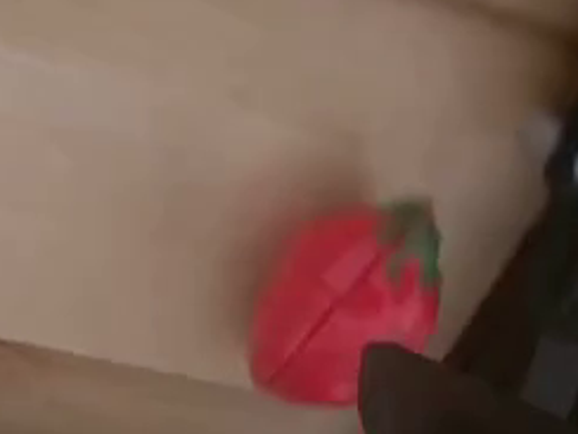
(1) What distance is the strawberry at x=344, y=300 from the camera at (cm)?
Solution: 20.7 centimetres
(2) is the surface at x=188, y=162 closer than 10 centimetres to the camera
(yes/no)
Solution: no
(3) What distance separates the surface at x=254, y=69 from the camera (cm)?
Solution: 20.8 centimetres
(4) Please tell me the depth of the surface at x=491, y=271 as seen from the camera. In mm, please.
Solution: 263 millimetres
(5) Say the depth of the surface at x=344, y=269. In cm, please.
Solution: 20.8 centimetres
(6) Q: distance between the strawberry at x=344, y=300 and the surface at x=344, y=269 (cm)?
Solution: 0.8 centimetres
